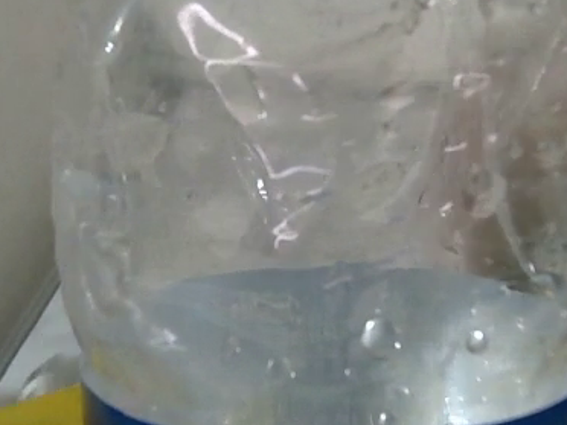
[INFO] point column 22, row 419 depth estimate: 77 millimetres
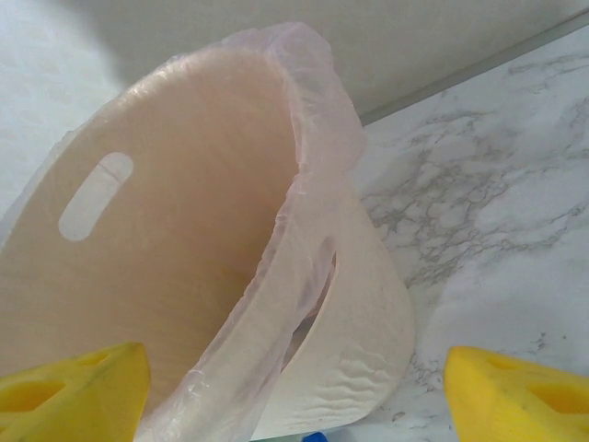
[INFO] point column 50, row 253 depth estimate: 293 millimetres
